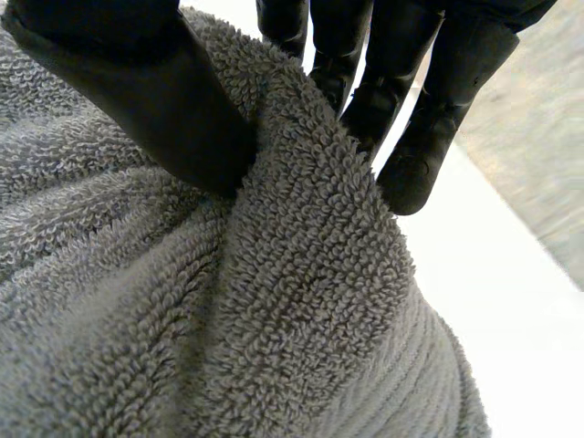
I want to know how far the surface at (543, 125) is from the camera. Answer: 20.7 inches.
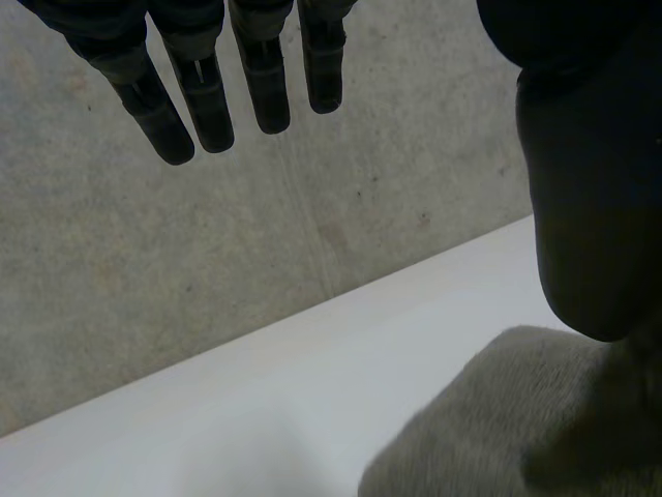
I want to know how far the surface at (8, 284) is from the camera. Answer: 20.4 inches.
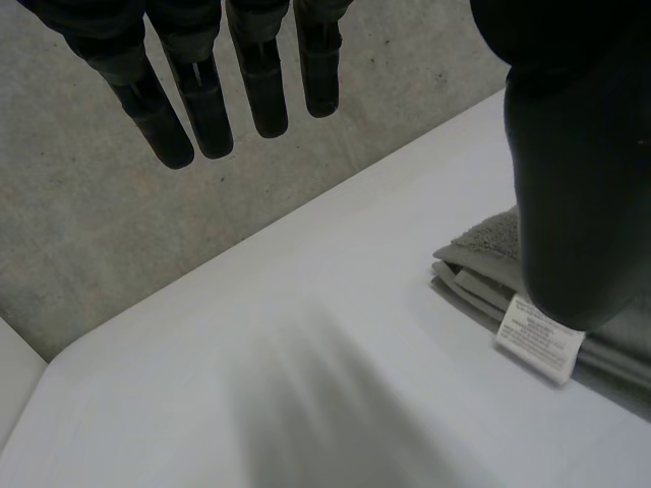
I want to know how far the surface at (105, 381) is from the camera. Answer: 17.4 inches.
